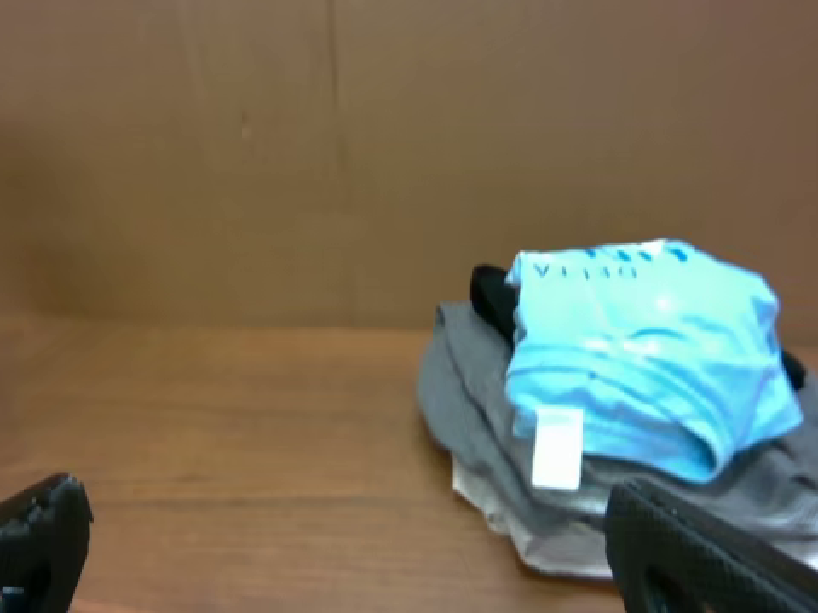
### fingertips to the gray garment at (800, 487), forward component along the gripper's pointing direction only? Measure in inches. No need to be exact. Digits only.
7

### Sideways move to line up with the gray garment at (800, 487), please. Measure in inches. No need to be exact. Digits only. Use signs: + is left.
-11

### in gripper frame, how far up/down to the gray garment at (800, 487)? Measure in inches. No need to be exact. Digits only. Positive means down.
7

